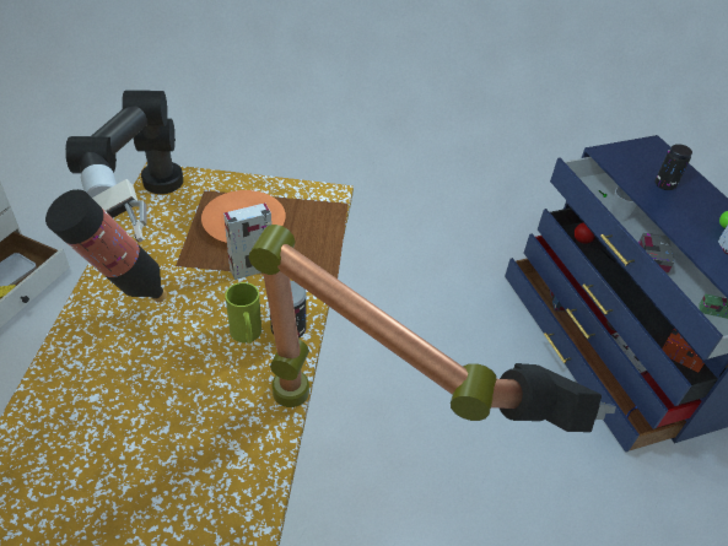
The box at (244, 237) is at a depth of 5 feet.
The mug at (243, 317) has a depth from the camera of 4 feet.
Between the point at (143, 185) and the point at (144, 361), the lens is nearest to the point at (144, 361).
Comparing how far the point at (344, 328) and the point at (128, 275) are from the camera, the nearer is the point at (128, 275).
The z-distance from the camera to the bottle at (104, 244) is 4 feet.
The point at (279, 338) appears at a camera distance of 4 feet.
